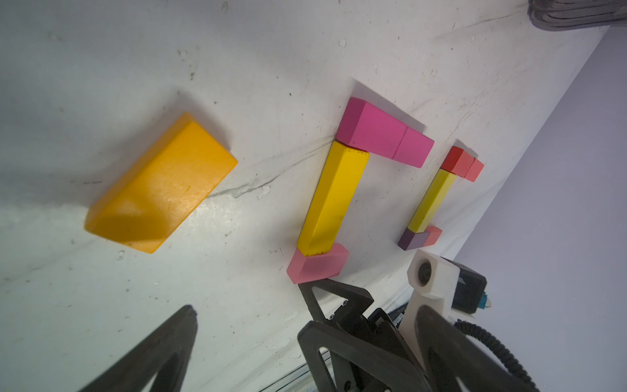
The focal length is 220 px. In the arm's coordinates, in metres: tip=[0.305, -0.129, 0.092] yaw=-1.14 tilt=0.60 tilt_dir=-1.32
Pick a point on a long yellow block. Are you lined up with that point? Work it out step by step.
Long yellow block: at (334, 200)
Spot straight below the gripper: (246, 221)
Gap right in the picture ≈ 0.065 m
Gap up in the picture ≈ -0.002 m
Picture right, in the arm's axes = (cos(yaw), sin(yaw)) = (cos(-1.14), sin(-1.14)) = (0.418, -0.909)
Picture up, in the arm's axes = (-sin(yaw), cos(yaw)) = (0.909, 0.418)
Move = gap right * picture right + gap up * picture up = 0.065 * (0.418, -0.909) + (-0.002) * (0.909, 0.418) = (0.025, -0.060) m
Target = tip + move = (0.305, -0.129) + (0.025, -0.060) = (0.330, -0.189) m
Length of the move = sqrt(0.025^2 + (-0.060)^2) = 0.065 m
Lined up (within 0.02 m)? 0.065 >= 0.02, so no
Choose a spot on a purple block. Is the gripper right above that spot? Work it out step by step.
Purple block: at (412, 241)
Spot straight below the gripper: (246, 221)
Gap right in the picture ≈ 0.222 m
Gap up in the picture ≈ -0.132 m
Picture right, in the arm's axes = (cos(yaw), sin(yaw)) = (cos(-1.14), sin(-1.14)) = (0.418, -0.909)
Picture up, in the arm's axes = (-sin(yaw), cos(yaw)) = (0.909, 0.418)
Move = gap right * picture right + gap up * picture up = 0.222 * (0.418, -0.909) + (-0.132) * (0.909, 0.418) = (-0.027, -0.257) m
Target = tip + move = (0.305, -0.129) + (-0.027, -0.257) = (0.278, -0.386) m
Length of the move = sqrt((-0.027)^2 + (-0.257)^2) = 0.258 m
Lined up (within 0.02 m)? 0.258 >= 0.02, so no
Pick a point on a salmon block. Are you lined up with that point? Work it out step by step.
Salmon block: at (434, 233)
Spot straight below the gripper: (246, 221)
Gap right in the picture ≈ 0.291 m
Gap up in the picture ≈ -0.154 m
Picture right, in the arm's axes = (cos(yaw), sin(yaw)) = (cos(-1.14), sin(-1.14)) = (0.418, -0.909)
Picture up, in the arm's axes = (-sin(yaw), cos(yaw)) = (0.909, 0.418)
Move = gap right * picture right + gap up * picture up = 0.291 * (0.418, -0.909) + (-0.154) * (0.909, 0.418) = (-0.018, -0.329) m
Target = tip + move = (0.305, -0.129) + (-0.018, -0.329) = (0.287, -0.458) m
Length of the move = sqrt((-0.018)^2 + (-0.329)^2) = 0.329 m
Lined up (within 0.02 m)? 0.329 >= 0.02, so no
